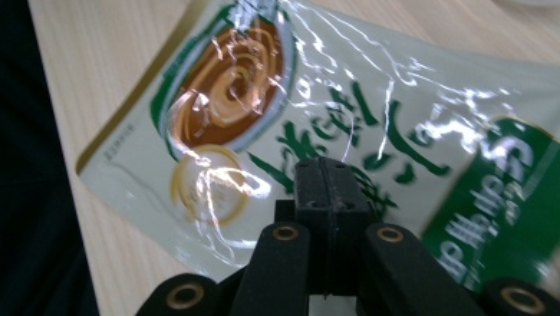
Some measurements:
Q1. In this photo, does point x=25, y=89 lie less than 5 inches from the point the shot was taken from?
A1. no

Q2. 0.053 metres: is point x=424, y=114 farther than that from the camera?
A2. yes

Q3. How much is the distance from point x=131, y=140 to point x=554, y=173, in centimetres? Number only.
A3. 15.9

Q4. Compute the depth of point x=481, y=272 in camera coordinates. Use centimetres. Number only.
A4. 9.4

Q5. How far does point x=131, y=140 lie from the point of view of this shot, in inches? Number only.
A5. 5.4

